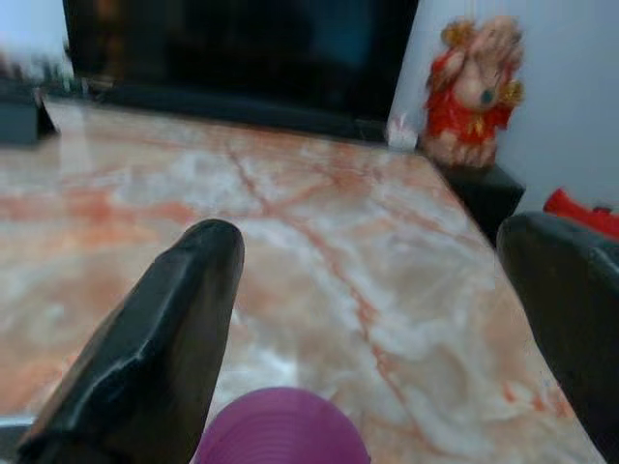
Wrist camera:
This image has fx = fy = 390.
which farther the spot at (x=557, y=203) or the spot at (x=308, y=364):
The spot at (x=557, y=203).
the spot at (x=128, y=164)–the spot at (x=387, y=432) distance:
19.2 in.
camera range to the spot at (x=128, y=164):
21.9 in.
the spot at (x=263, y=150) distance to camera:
26.7 in.
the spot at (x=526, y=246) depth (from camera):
3.6 in.
